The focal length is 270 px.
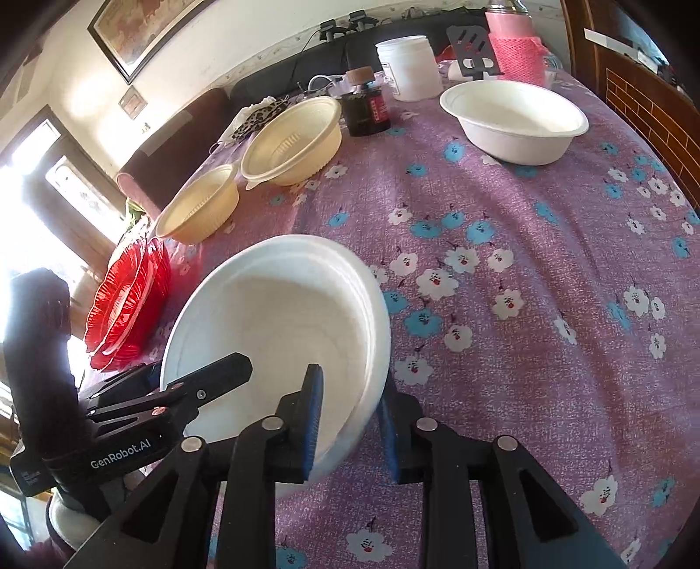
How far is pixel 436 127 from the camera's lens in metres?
0.24

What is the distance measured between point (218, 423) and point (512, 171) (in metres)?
0.30

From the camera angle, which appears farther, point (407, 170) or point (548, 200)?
point (407, 170)

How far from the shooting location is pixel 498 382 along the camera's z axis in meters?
0.12

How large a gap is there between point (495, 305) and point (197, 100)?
6.526 ft

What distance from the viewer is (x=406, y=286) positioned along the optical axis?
6.81 inches

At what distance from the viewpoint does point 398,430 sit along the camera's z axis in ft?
0.25

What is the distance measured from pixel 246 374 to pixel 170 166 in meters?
1.54

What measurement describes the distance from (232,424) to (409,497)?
0.12 metres

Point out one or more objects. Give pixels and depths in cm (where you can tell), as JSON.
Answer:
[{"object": "dark bottle", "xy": [365, 110], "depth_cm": 26.1}, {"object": "pink-sleeved bottle", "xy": [516, 53]}, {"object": "white tub", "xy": [409, 68]}, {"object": "black phone stand", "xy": [472, 50]}]

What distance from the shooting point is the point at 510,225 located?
162 mm

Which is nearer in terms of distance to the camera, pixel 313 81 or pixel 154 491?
pixel 154 491

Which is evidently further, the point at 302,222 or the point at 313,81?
the point at 313,81

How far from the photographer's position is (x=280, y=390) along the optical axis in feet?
0.53

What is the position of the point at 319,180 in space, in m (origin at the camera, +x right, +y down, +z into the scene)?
(-0.029, -0.133, 0.273)

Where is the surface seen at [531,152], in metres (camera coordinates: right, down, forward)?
(0.152, -0.123, 0.155)

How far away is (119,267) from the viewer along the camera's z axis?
277 mm

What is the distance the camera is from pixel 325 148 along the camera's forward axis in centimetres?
25.1
